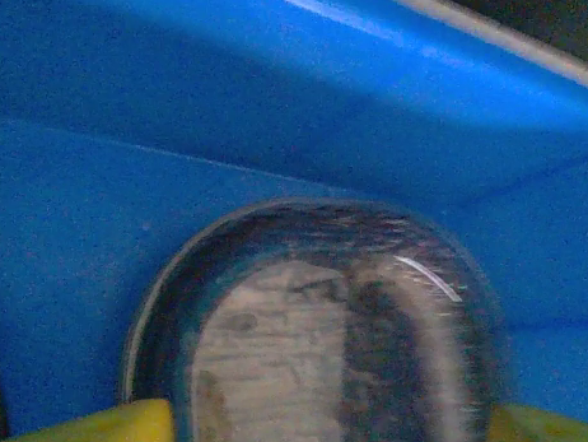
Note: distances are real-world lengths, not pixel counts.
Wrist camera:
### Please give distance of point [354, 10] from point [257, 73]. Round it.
3 centimetres

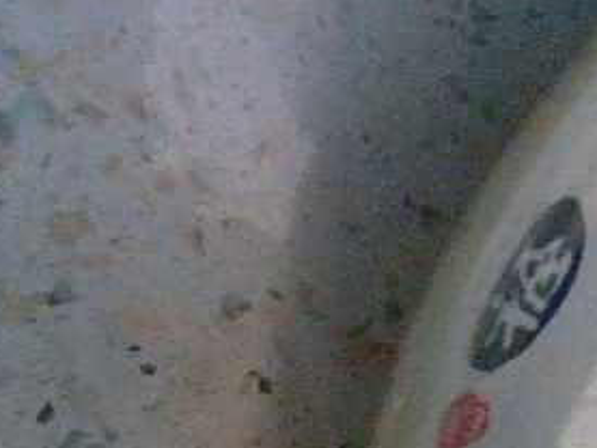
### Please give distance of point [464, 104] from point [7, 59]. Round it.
4 centimetres

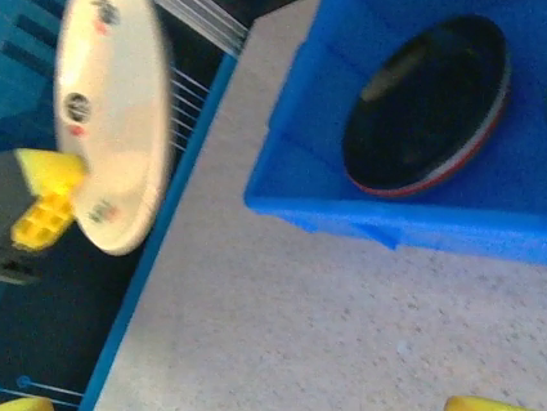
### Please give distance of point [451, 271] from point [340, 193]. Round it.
14 centimetres

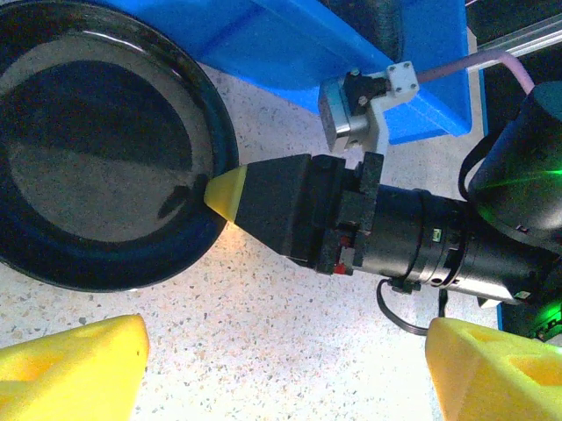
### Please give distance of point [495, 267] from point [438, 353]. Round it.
12 centimetres

